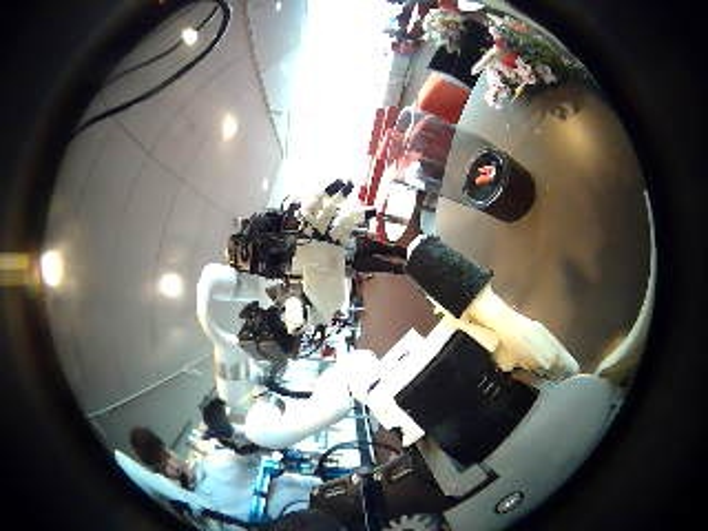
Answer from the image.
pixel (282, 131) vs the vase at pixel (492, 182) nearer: the vase at pixel (492, 182)
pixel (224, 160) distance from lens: 1.9 meters
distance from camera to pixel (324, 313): 0.2 meters
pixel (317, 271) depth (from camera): 0.2 meters
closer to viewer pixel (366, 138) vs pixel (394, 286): pixel (394, 286)
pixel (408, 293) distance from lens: 2.3 meters
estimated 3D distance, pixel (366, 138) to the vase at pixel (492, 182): 5.3 meters
